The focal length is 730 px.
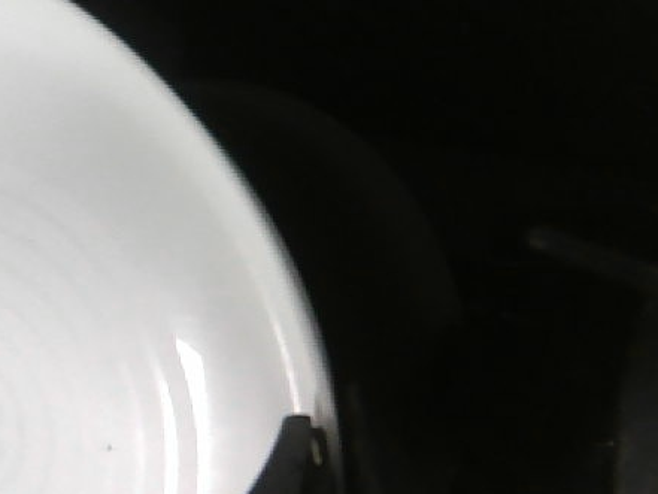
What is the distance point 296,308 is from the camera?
4.73 inches

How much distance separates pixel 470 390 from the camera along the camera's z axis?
0.158 m

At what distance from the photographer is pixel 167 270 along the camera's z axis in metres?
0.129

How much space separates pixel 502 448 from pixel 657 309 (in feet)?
0.144

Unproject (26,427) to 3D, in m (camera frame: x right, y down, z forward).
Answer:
(-0.057, 0.034, 0.138)

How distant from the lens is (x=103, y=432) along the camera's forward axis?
0.440ft

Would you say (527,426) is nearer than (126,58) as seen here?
No

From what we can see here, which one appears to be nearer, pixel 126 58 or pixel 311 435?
pixel 311 435

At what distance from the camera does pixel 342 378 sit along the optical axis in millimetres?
164

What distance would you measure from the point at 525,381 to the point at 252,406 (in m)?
0.062

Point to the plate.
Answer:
(29, 300)

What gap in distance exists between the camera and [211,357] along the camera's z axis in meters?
0.128

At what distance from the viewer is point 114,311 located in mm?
132

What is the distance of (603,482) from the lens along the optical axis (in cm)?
14.8

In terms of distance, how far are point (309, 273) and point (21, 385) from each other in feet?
0.212

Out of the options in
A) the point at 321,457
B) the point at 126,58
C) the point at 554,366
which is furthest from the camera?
the point at 554,366

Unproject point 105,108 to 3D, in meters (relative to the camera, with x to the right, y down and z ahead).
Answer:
(-0.038, -0.024, 0.127)
